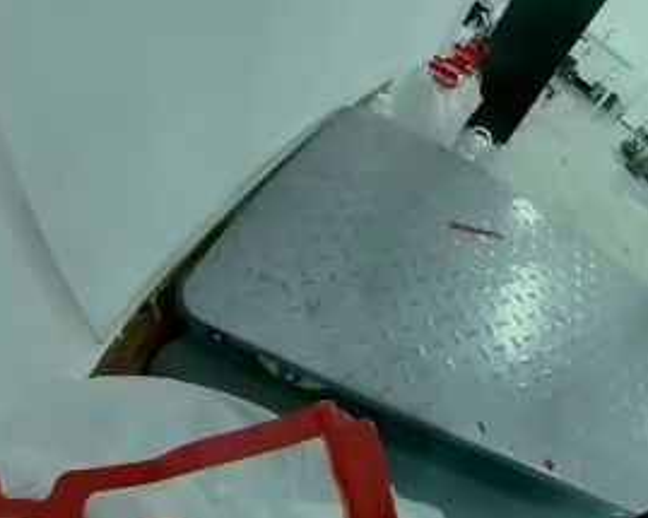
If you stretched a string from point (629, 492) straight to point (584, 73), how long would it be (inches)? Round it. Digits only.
243
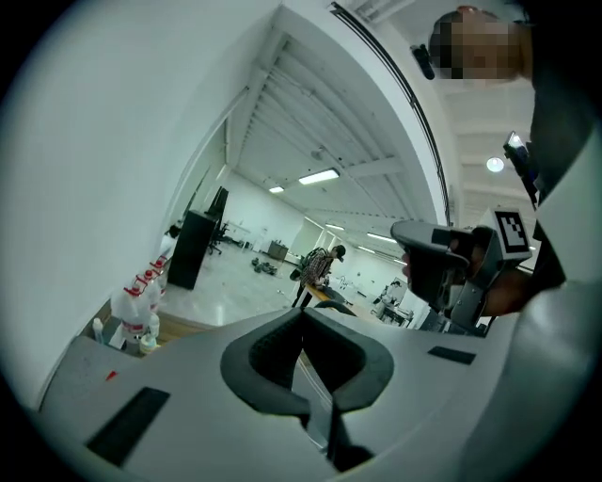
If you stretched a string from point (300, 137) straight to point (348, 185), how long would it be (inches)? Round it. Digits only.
58
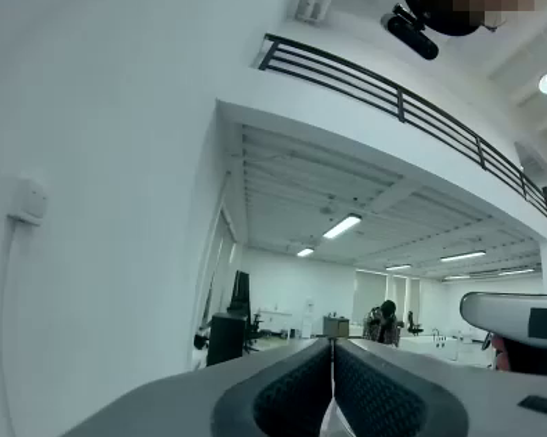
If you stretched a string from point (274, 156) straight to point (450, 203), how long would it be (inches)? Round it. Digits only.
99
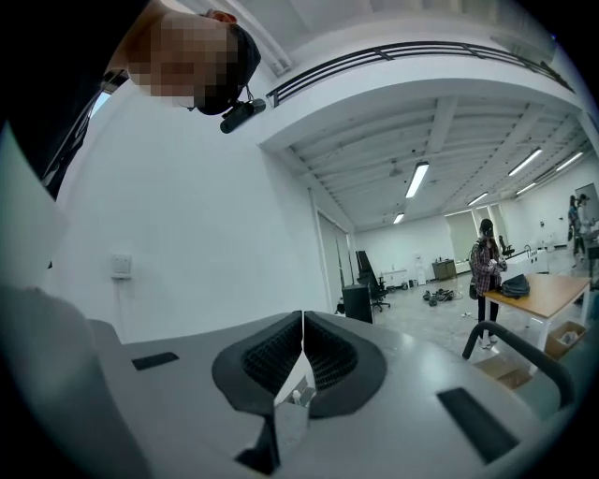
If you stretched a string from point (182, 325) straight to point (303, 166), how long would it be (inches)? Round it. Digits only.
81
